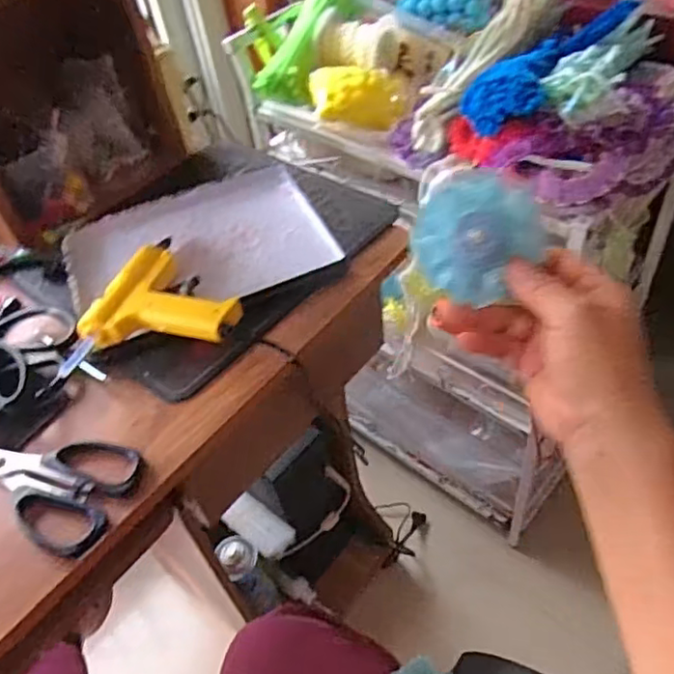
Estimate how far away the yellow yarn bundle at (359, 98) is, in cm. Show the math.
Edge pixels: (308, 90), (409, 105)
Physical size ≈ 12.1 cm
Size in the image = √((409 − 308)² + (105 − 90)²) = 102 px
Focal length ≈ 630 px
Distance from the camera = focal length × physical size ÷ size in the image = 630 × 12.1 ÷ 102 = 74.7 cm
